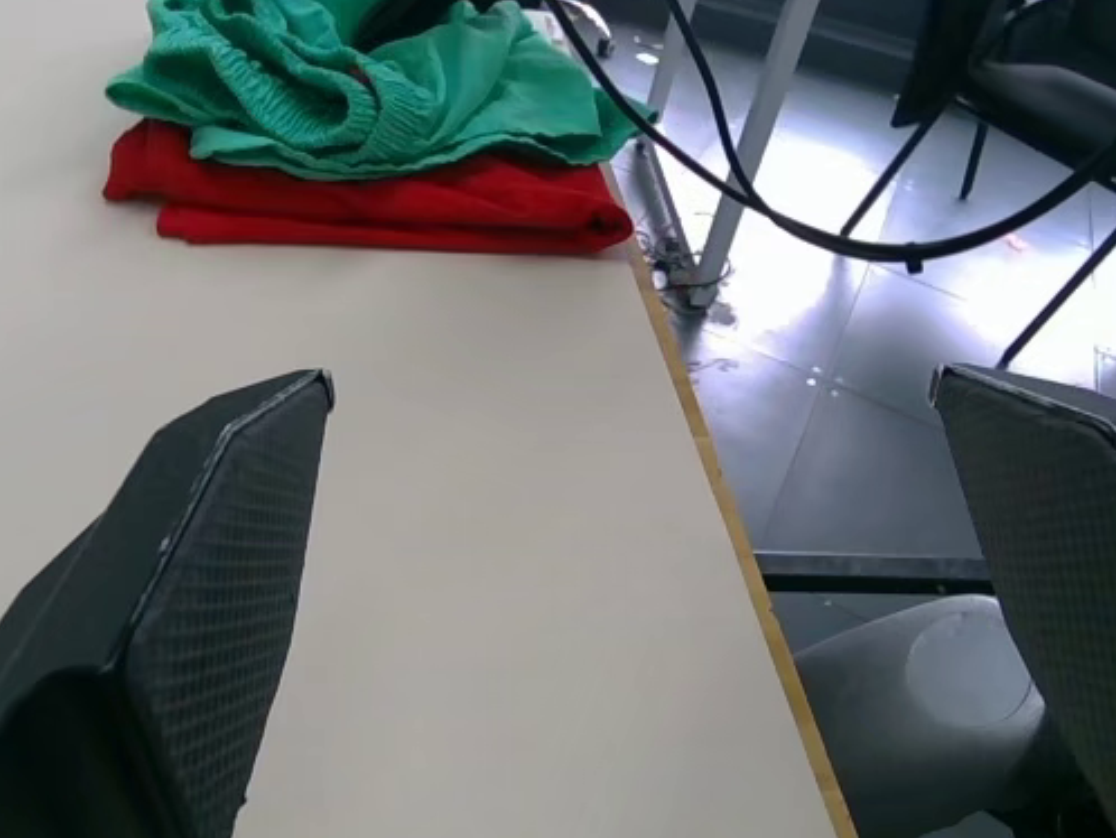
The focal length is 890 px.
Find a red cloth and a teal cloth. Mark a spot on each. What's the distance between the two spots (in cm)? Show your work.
Red cloth: pixel (485, 202), depth: about 38.8 cm
Teal cloth: pixel (252, 66), depth: about 36.6 cm
Offset in the image plane: about 11.0 cm
Depth offset = 38.8 - 36.6 = 2.2 cm
Straight-line distance = sqrt(offset in the image plane^2 + depth offset^2) = sqrt(11.0^2 + 2.2^2) = 11.2 cm
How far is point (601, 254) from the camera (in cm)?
39.7
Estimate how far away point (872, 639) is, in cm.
40.7
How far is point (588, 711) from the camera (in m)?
0.224
